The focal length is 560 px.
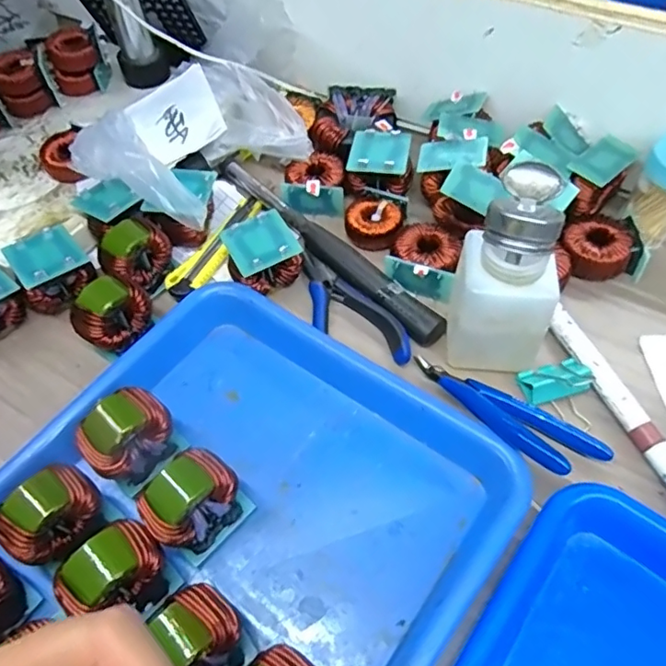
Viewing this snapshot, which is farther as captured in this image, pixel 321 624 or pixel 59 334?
pixel 59 334

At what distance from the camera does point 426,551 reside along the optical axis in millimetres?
303

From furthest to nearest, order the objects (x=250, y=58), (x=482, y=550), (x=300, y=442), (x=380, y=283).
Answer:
(x=250, y=58), (x=380, y=283), (x=300, y=442), (x=482, y=550)

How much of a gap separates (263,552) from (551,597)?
0.503 ft

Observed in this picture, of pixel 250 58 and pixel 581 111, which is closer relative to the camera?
pixel 581 111

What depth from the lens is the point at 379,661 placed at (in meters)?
0.276

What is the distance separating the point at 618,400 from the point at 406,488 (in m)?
0.142

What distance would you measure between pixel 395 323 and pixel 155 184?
0.624 ft

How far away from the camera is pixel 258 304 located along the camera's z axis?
379mm

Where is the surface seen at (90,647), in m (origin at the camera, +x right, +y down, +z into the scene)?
(-0.062, 0.081, 0.144)

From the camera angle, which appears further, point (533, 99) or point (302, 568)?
point (533, 99)

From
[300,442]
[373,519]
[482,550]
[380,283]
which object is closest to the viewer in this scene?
[482,550]

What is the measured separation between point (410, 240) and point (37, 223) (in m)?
0.285

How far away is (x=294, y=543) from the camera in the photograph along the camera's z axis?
1.027 feet

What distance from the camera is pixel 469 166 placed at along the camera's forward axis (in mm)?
406

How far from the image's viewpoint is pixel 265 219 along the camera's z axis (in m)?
0.401

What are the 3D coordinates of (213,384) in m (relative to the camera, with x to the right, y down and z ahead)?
(-0.079, 0.034, 0.373)

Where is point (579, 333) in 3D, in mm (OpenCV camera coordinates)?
(163, 0, 371)

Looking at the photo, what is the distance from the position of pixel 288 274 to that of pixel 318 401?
0.104 metres

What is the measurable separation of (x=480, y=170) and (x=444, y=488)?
22.8cm

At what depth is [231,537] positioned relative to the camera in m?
0.315

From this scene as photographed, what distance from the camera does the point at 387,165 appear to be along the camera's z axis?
425 mm

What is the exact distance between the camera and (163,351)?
0.372 metres
